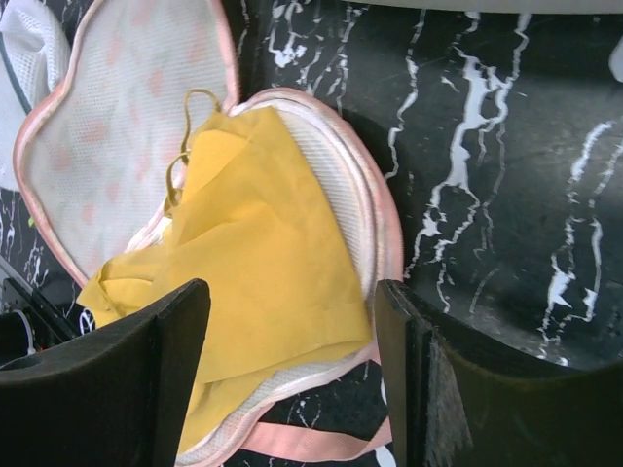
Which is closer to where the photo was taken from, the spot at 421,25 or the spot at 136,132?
the spot at 421,25
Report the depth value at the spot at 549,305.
7.4 in
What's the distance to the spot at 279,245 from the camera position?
9.7 in
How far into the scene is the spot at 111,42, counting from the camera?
14.4 in
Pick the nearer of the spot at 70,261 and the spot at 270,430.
the spot at 270,430
